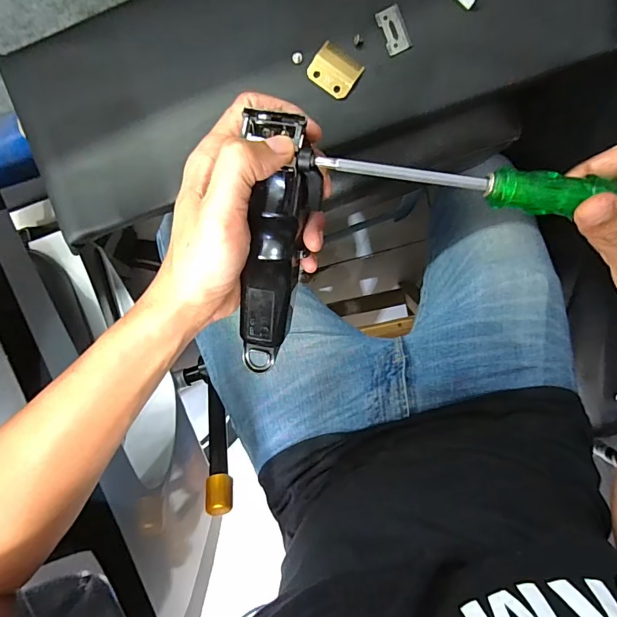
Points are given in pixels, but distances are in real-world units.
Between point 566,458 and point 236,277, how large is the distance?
1.388 feet

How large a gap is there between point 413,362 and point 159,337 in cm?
32.5

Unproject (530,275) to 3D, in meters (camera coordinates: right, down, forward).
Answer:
(0.273, -0.040, 0.517)

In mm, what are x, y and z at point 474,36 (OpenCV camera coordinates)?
(155, -253, 393)

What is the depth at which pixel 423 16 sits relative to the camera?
0.40m

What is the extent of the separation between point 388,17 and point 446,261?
29.9 centimetres

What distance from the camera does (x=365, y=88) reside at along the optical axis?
413mm

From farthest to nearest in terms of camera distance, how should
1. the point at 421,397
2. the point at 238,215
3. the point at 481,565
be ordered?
the point at 421,397 → the point at 481,565 → the point at 238,215

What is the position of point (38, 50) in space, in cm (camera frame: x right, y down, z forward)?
(-28.3, -27.1, 44.4)

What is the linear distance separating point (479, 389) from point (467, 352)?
1.75 inches

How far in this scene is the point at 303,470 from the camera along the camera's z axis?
0.48 meters

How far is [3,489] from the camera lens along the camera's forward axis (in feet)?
0.85

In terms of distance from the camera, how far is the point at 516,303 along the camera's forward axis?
50.4 cm

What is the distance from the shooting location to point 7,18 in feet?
1.75

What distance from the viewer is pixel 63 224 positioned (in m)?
0.47

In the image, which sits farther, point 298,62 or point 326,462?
point 326,462

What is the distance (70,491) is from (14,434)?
0.05 m

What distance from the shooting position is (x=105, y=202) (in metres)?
0.46

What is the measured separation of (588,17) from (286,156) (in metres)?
0.36

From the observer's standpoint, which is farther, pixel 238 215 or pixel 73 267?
pixel 73 267

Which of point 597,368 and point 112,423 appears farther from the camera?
point 597,368

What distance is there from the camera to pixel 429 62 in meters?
0.40

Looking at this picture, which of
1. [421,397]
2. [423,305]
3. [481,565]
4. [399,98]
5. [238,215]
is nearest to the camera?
[238,215]
